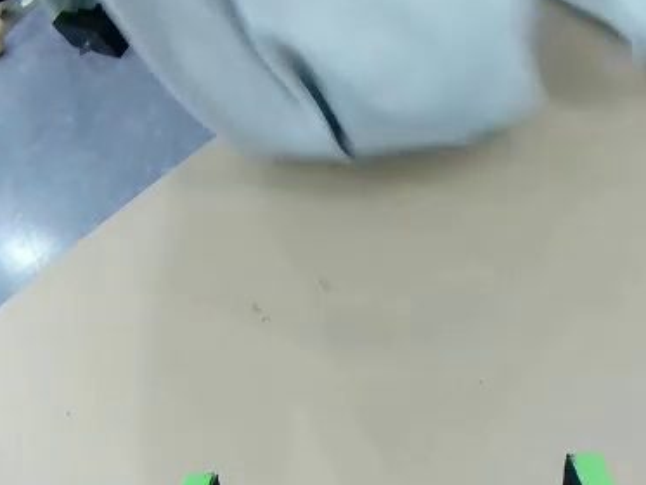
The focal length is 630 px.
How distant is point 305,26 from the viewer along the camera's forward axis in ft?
1.22

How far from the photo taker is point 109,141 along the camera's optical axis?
5.795 ft

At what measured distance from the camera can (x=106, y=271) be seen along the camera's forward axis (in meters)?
0.54

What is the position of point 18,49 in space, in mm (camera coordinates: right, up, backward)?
(-1141, 736, -2092)

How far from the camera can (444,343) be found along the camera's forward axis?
0.44 metres

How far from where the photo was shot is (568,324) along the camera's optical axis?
0.42 m

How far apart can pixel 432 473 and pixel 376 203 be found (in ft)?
0.69

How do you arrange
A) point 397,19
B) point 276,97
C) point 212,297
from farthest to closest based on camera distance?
point 212,297
point 276,97
point 397,19

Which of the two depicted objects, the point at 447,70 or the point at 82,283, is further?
the point at 82,283

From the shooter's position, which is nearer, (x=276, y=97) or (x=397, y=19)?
(x=397, y=19)

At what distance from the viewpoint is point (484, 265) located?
0.45 meters

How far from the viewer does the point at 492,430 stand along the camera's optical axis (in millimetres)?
403

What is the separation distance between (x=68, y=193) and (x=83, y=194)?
0.06 metres

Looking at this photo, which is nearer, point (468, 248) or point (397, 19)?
point (397, 19)

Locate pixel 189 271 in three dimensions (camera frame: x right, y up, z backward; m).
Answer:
(-0.111, -0.023, -0.514)

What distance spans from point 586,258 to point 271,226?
0.25m

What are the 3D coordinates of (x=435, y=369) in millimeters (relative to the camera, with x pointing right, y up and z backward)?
(80, -89, -431)

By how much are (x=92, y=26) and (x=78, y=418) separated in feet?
5.65

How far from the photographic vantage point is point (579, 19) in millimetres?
519

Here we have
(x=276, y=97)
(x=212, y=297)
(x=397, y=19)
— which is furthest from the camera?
(x=212, y=297)

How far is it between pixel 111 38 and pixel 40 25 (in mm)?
477

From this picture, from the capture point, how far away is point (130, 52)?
1911mm

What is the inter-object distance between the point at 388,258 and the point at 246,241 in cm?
11.9
